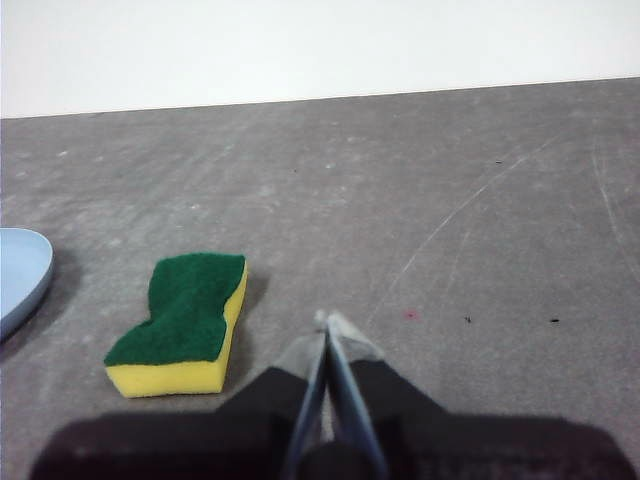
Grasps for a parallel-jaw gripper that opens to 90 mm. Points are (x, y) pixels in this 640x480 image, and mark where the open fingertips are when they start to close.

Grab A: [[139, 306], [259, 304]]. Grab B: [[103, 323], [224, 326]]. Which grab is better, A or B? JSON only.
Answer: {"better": "A", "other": "finger_hits_object"}

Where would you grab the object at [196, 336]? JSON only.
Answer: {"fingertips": [[143, 318], [251, 307]]}

